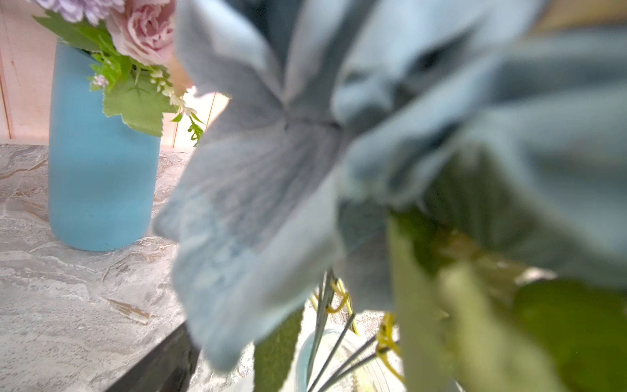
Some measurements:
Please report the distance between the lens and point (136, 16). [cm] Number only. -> 11
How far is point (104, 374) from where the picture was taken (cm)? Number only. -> 21
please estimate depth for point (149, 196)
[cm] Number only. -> 28
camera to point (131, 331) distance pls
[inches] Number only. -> 10
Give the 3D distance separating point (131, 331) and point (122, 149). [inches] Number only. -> 7
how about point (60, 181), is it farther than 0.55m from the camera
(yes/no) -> no
